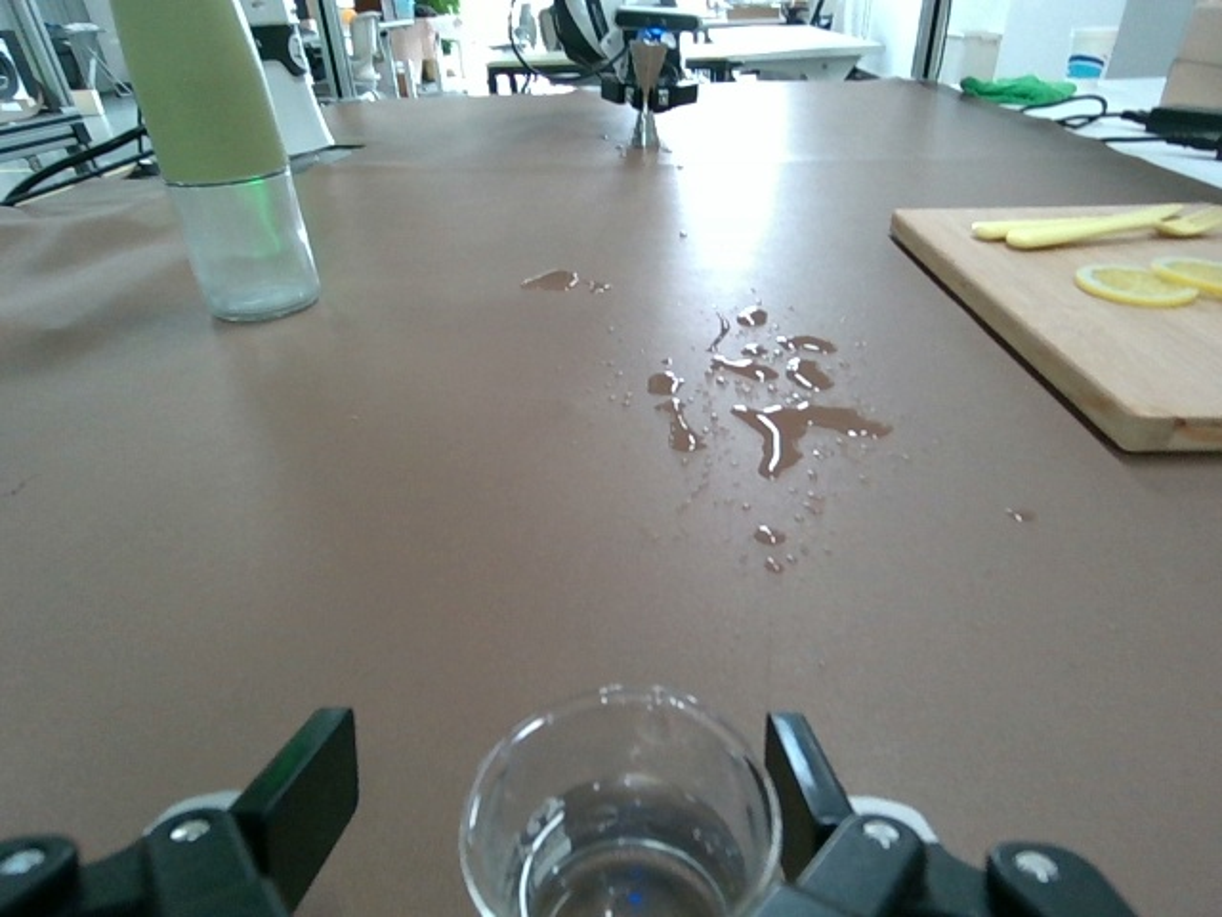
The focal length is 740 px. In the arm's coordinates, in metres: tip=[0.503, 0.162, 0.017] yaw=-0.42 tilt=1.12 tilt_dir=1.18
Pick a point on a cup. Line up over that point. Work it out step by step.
Cup: at (621, 820)
Where the gripper would land: (567, 731)
Error right in the picture ≈ 0.010 m
Error up in the picture ≈ -0.016 m
Picture right, in the arm's axes = (cos(yaw), sin(yaw)) = (cos(-0.42), sin(-0.42)) = (0.913, -0.408)
Picture up, in the arm's axes = (-sin(yaw), cos(yaw)) = (0.408, 0.913)
Move = error right * picture right + error up * picture up = 0.010 * (0.913, -0.408) + (-0.016) * (0.408, 0.913) = (0.003, -0.019) m
New position = tip + move = (0.503, 0.162) + (0.003, -0.019) = (0.506, 0.143) m
Length of the move = sqrt(0.003^2 + (-0.019)^2) = 0.019 m
Lined up before the move (within 0.02 m)? 0.019 < 0.02, so yes
